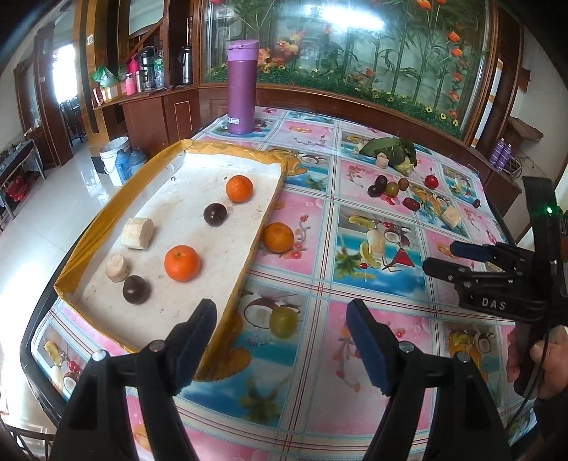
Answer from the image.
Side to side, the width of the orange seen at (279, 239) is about three centimetres.
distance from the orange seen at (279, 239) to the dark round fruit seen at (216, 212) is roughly eight centimetres
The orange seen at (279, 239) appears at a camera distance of twenty-two centimetres.
